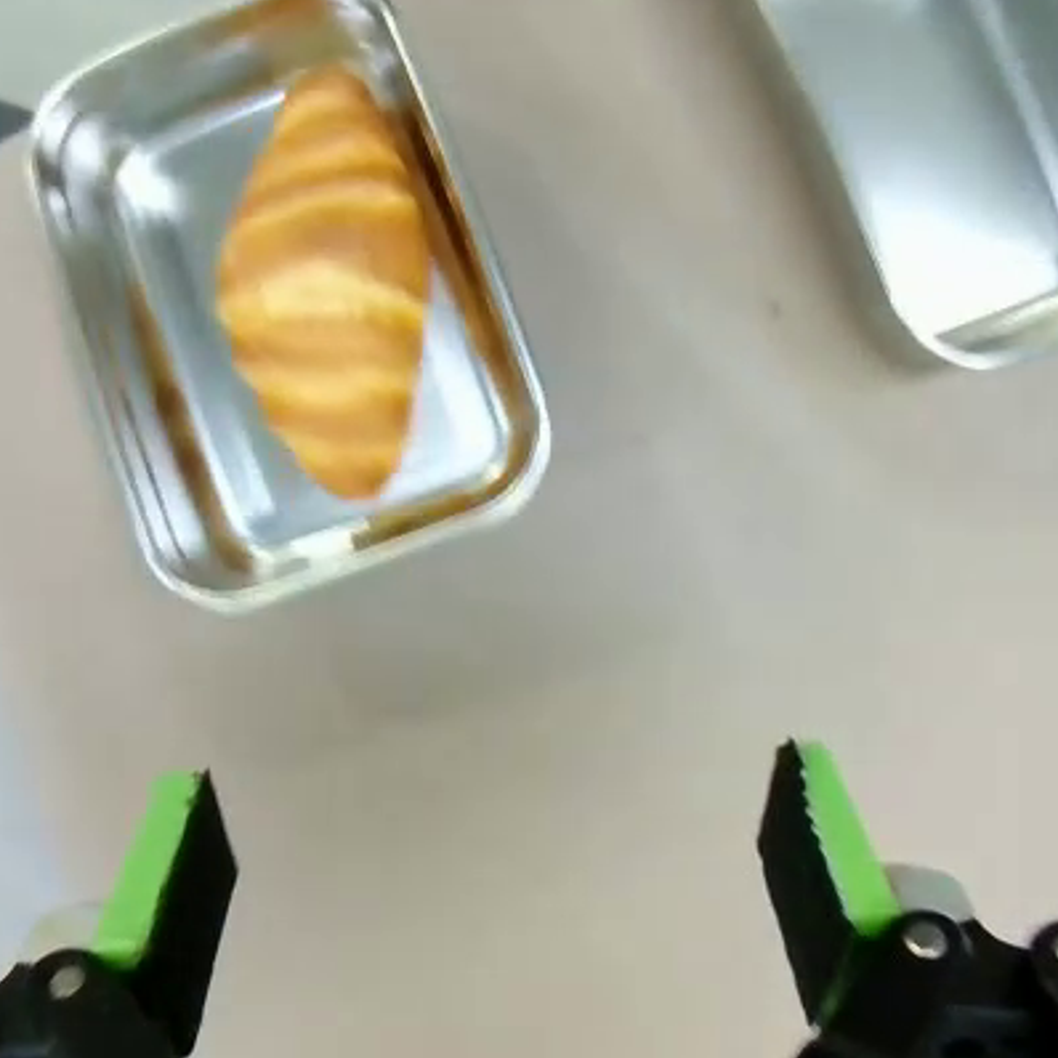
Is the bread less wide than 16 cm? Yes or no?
Yes
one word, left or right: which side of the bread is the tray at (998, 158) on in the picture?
Right
